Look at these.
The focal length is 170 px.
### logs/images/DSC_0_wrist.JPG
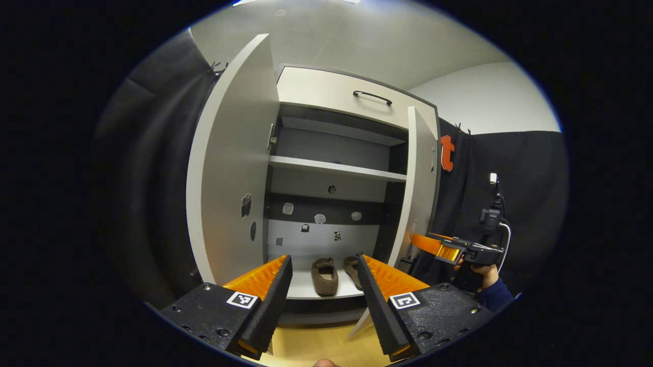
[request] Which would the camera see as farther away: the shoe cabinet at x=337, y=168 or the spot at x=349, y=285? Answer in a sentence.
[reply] In terms of distance to the camera, between the shoe cabinet at x=337, y=168 and the spot at x=349, y=285 the larger belongs to the spot at x=349, y=285.
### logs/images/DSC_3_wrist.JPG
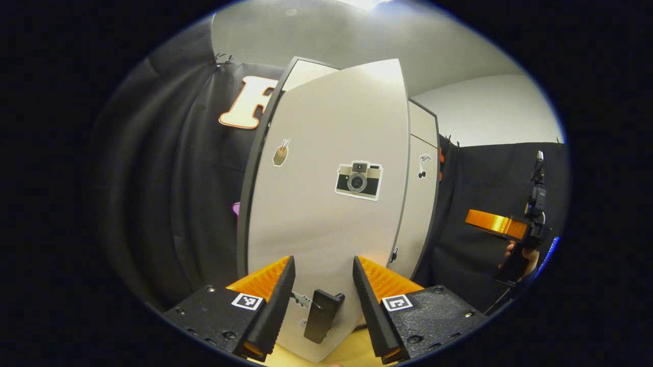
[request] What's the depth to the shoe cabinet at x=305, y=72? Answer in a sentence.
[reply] The estimated depth of the shoe cabinet at x=305, y=72 from the camera is 29.9cm.
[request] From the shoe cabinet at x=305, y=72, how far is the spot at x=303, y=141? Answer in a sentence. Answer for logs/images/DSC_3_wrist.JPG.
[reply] The distance of the shoe cabinet at x=305, y=72 from the spot at x=303, y=141 is about 25.5cm.
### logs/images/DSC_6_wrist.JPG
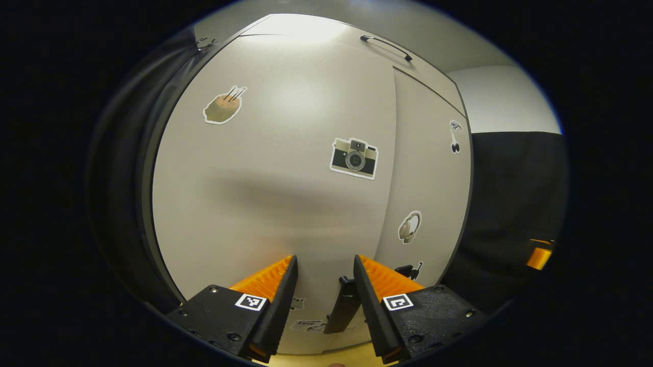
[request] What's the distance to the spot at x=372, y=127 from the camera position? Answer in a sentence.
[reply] Measured from the camera, the spot at x=372, y=127 is 16.5cm away.
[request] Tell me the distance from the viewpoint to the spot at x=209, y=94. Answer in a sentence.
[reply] Relative to the camera, the spot at x=209, y=94 sits at a depth of 10.8cm.
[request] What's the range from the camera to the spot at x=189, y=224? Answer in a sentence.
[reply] The camera sees the spot at x=189, y=224 at a depth of 11.3cm.
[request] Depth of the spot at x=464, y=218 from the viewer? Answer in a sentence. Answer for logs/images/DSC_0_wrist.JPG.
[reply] The spot at x=464, y=218 appears at a camera distance of 83.5cm.
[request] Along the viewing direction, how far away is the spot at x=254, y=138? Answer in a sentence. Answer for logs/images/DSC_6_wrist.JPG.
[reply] The z-distance from the camera to the spot at x=254, y=138 is 13.0cm.
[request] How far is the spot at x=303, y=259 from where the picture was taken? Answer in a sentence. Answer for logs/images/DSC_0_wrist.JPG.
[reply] The spot at x=303, y=259 sits 62.6cm from the camera.
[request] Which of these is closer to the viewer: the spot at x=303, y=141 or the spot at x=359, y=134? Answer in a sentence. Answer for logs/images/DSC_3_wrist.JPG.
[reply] Checking the spot at x=303, y=141 against the spot at x=359, y=134, the one with less depth is the spot at x=359, y=134.
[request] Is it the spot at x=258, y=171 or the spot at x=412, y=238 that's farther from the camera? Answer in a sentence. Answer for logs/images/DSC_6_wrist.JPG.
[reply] Between the spot at x=258, y=171 and the spot at x=412, y=238, the greater distance from the camera belongs to the spot at x=412, y=238.
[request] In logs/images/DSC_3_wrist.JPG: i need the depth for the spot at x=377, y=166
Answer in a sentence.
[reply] From the look of it, the spot at x=377, y=166 is 14.9cm from the camera.
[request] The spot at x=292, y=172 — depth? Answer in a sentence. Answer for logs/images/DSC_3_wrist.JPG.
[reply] The depth of the spot at x=292, y=172 is 21.5cm.
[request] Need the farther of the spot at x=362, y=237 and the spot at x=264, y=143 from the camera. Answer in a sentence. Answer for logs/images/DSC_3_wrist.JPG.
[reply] Comparing the spot at x=362, y=237 with the spot at x=264, y=143, the object at greater depth is the spot at x=264, y=143.
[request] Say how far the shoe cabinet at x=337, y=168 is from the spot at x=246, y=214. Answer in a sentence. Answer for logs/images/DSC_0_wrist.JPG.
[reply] A straight line from the shoe cabinet at x=337, y=168 to the spot at x=246, y=214 would be 24.5cm long.
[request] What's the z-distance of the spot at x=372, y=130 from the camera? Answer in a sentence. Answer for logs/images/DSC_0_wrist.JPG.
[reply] The estimated depth of the spot at x=372, y=130 from the camera is 47.7cm.
